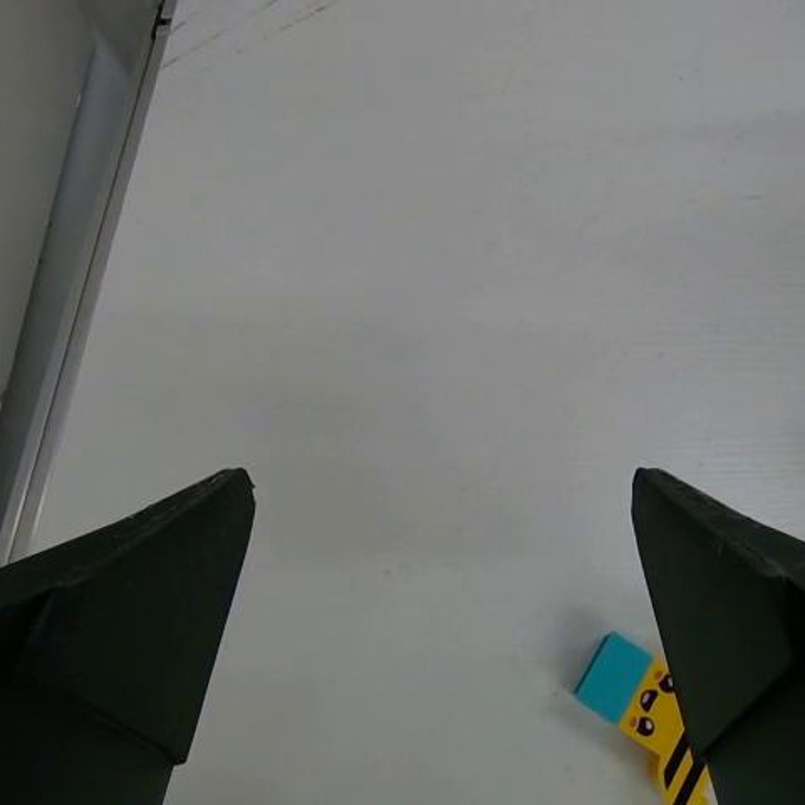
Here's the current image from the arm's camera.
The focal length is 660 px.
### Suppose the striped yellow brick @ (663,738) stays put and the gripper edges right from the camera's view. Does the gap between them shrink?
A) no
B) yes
B)

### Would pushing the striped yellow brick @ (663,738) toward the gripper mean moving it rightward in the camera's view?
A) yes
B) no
B)

